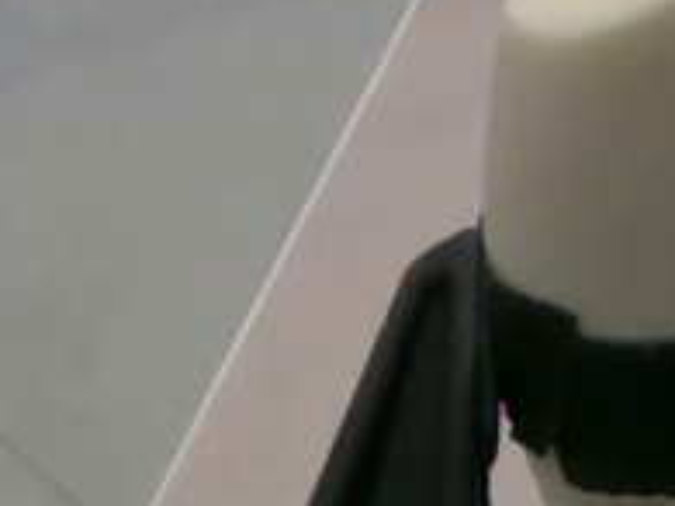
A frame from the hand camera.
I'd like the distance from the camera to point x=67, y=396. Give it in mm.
698mm

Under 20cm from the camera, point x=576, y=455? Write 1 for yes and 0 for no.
1

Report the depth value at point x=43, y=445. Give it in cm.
67.7cm

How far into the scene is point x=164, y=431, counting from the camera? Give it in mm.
755mm

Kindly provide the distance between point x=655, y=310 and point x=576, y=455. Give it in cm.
1.8cm

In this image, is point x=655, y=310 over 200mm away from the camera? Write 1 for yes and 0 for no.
0

